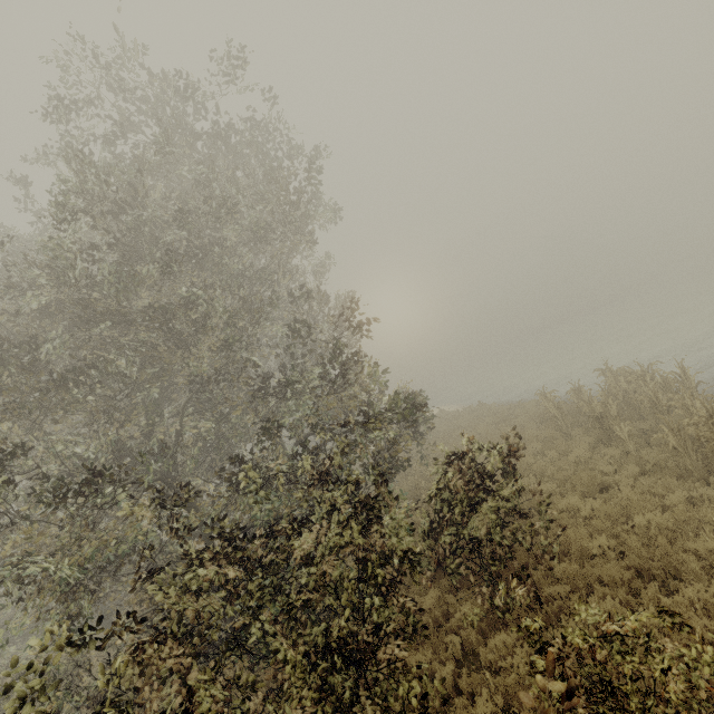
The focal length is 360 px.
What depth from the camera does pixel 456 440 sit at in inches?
757

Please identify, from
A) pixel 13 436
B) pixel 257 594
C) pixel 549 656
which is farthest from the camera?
pixel 13 436

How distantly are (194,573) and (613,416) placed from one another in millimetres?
13593

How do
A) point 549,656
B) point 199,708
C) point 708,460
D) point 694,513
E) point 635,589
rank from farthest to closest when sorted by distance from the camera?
point 708,460
point 694,513
point 635,589
point 199,708
point 549,656

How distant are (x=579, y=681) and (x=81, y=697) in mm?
8117

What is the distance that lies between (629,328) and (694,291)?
10421mm

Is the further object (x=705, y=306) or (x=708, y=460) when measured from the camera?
(x=705, y=306)

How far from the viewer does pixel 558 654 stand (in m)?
2.93

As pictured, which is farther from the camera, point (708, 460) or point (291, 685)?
point (708, 460)

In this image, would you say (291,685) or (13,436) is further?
(13,436)

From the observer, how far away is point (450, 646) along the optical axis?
687 centimetres

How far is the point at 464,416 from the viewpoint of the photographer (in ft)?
79.0

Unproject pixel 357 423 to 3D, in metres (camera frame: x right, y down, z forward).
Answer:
(0.01, 1.71, 9.22)

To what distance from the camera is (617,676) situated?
10.0ft

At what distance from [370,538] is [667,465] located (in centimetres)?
843

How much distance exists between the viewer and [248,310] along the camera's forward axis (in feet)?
31.3

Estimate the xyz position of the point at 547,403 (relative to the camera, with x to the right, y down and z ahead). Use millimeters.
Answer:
(8617, 2097, 16172)

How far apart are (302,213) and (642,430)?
13.4m

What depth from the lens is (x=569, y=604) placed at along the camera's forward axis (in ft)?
21.9

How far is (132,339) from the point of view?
340 inches

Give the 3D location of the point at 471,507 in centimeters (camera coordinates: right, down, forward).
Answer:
(239, 314, 746)
